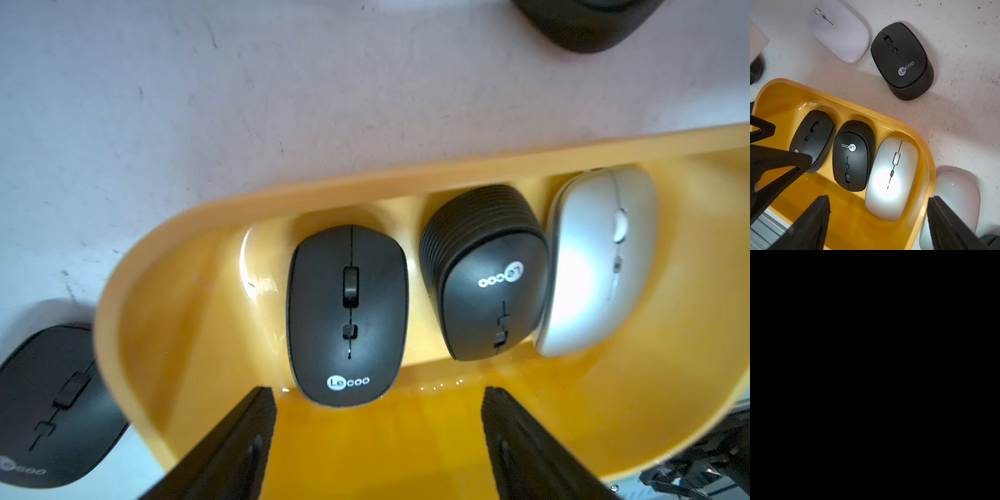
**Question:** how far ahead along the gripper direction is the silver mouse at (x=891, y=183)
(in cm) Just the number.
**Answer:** 6.9

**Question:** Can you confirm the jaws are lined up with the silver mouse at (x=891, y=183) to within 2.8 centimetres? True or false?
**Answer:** False.

